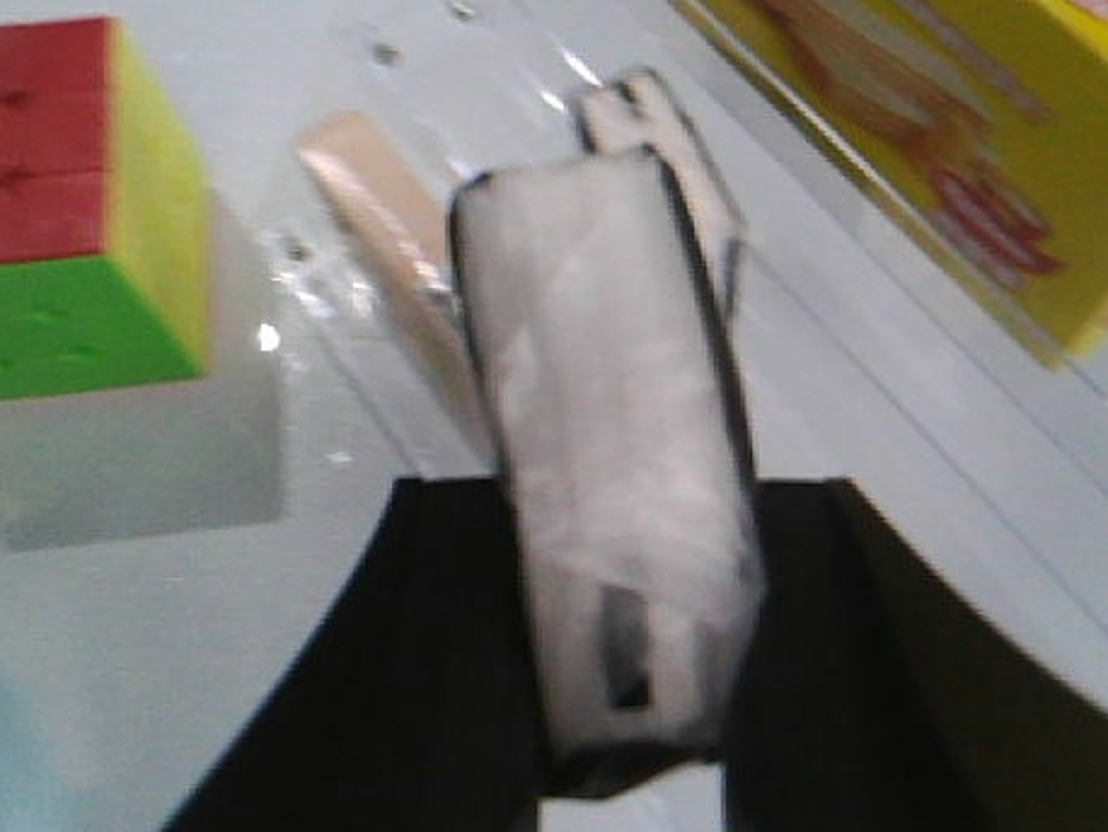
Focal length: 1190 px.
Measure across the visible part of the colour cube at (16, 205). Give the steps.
True span: about 12.2 cm
Edges: (1, 28), (34, 394)
Apparent span = sqrt((34 - 1)^2 + (394 - 28)^2) = 367 px
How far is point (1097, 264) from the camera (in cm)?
23.2
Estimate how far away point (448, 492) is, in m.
0.11
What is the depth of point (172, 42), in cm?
48.7
